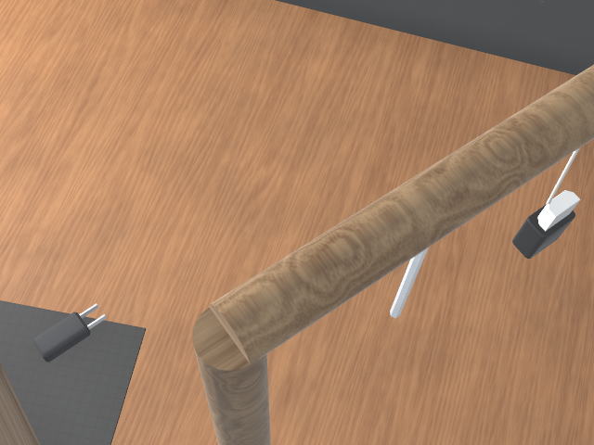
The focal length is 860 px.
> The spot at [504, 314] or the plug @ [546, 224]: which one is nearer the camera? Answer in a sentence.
Of the plug @ [546, 224] and the spot at [504, 314], the one nearer the lens is the plug @ [546, 224].
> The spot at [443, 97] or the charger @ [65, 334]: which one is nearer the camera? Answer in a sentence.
Of the charger @ [65, 334] and the spot at [443, 97], the one nearer the lens is the charger @ [65, 334].
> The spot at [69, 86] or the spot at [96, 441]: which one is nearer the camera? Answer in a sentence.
Of the spot at [96, 441] and the spot at [69, 86], the one nearer the lens is the spot at [96, 441].
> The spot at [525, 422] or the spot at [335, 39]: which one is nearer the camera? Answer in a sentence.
Of the spot at [335, 39] and the spot at [525, 422], the one nearer the lens is the spot at [525, 422].
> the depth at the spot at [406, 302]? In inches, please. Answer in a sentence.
The camera sees the spot at [406, 302] at a depth of 29.8 in.
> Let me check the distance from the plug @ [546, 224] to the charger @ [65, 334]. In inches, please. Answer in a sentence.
The vector from the plug @ [546, 224] to the charger @ [65, 334] has a length of 17.7 in.
